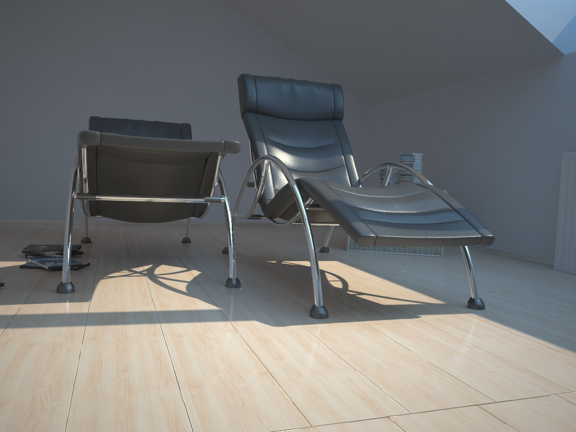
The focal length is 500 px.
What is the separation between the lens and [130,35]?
17.3 feet

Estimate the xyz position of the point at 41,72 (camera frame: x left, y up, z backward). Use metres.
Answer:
(2.48, 1.45, -5.02)

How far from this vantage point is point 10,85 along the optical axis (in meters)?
4.94

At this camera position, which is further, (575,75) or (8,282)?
(575,75)

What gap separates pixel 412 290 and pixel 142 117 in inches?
152

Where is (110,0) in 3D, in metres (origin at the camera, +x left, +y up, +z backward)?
(1.84, 2.24, -5.18)

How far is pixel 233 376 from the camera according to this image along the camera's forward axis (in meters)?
1.34

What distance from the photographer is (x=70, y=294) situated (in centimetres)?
218

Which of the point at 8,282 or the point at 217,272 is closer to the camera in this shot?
the point at 8,282

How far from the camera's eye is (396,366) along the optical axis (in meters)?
1.46

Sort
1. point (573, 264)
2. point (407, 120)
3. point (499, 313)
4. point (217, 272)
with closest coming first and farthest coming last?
point (499, 313)
point (217, 272)
point (573, 264)
point (407, 120)

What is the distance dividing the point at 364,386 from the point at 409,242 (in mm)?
737

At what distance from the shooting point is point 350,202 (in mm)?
2081

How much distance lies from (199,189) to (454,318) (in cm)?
155

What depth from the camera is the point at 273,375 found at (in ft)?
4.46

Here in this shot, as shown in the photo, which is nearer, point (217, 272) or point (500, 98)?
point (217, 272)

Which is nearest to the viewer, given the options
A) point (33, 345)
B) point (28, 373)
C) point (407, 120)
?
point (28, 373)

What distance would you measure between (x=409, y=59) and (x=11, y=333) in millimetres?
4087

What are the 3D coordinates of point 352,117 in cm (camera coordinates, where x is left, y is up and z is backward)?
(-80, 122, -618)

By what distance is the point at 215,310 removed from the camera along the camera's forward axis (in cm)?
201

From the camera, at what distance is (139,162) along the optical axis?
2485mm

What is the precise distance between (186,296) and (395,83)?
3838 millimetres

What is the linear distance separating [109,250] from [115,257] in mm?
361
